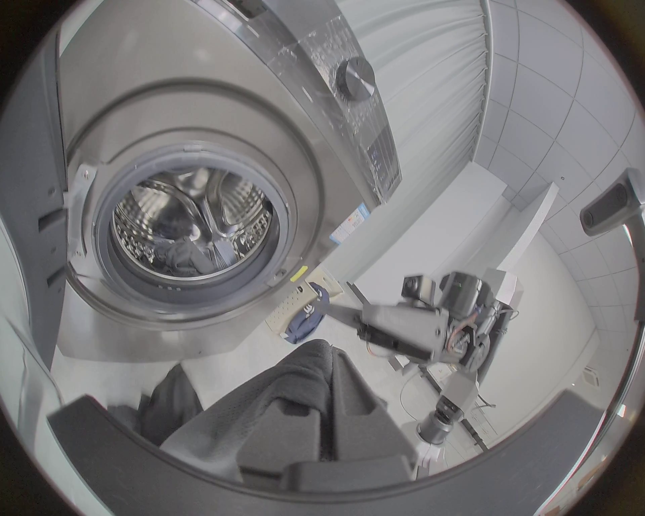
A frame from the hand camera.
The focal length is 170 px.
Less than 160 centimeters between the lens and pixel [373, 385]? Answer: Yes
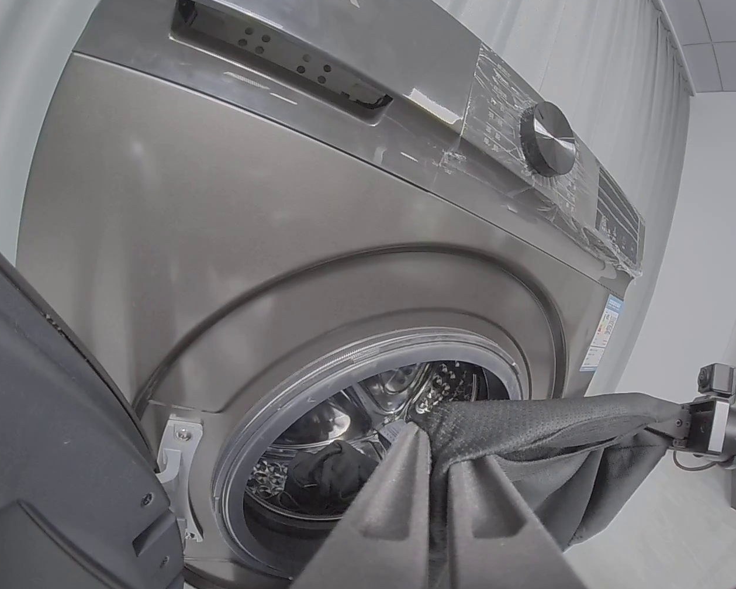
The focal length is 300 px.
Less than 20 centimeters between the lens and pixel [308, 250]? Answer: Yes
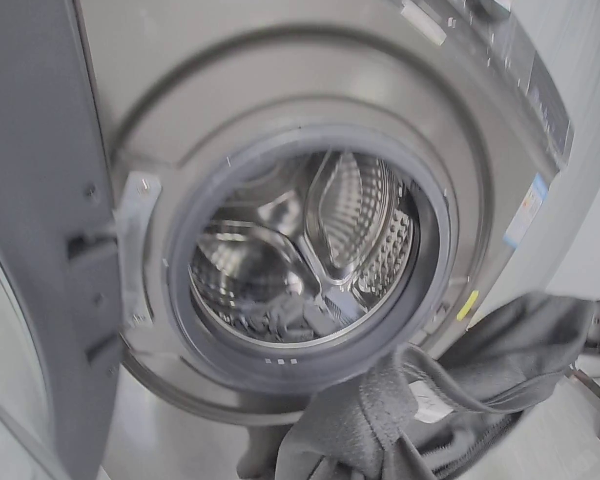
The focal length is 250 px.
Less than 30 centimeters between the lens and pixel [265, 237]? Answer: No
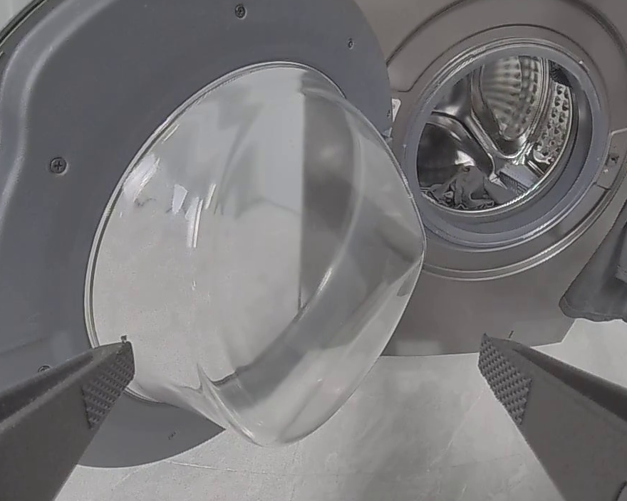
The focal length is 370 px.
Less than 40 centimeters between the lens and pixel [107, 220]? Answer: Yes
